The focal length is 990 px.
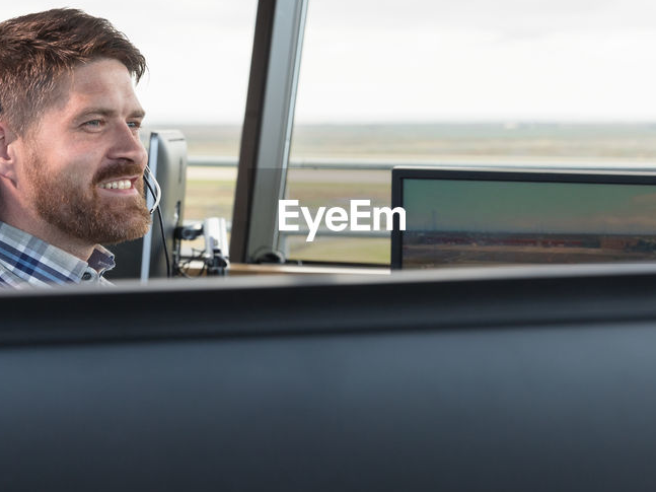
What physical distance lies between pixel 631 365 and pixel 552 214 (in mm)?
1323

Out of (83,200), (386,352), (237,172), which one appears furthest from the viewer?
(237,172)

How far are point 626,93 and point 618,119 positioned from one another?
118mm

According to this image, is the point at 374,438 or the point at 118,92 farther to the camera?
the point at 118,92

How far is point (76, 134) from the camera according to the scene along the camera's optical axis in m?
1.77

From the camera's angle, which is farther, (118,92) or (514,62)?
(514,62)

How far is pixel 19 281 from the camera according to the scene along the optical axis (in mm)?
1641

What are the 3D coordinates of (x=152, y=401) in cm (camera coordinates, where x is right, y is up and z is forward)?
(-8, -7, 49)

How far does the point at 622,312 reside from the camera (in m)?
0.48

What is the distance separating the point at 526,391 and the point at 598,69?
394 centimetres

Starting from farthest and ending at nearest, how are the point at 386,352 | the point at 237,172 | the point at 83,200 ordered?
the point at 237,172 → the point at 83,200 → the point at 386,352

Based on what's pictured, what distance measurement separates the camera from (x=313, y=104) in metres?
3.55

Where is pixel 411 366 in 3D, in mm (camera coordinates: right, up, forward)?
(41, -59, 481)

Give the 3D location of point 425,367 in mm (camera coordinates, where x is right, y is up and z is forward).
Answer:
(48, -59, 481)

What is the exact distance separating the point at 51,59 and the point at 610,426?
148 cm

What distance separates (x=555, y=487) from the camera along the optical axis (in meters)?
0.48

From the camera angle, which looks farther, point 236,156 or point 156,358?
point 236,156

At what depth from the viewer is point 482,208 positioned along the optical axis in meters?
1.81

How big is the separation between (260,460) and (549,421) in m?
0.14

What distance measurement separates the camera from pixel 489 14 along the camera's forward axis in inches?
162

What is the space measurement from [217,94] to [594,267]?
3215 millimetres

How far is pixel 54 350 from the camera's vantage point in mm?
488

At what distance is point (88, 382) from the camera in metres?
0.49
